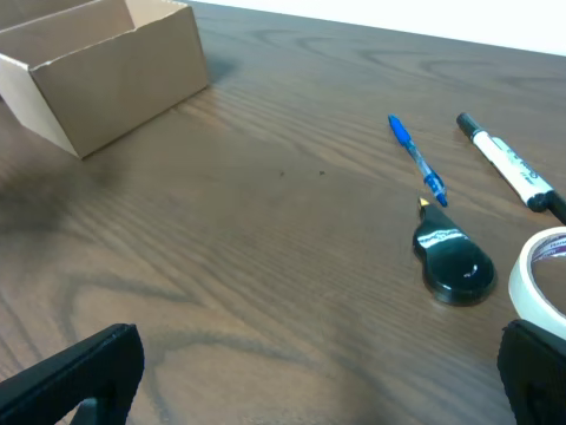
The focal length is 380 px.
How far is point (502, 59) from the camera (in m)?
0.511
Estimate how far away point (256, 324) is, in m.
0.254
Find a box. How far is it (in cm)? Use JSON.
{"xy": [92, 66], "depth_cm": 36.8}
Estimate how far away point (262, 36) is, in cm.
62.2
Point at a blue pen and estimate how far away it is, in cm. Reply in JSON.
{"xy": [433, 182], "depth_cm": 33.0}
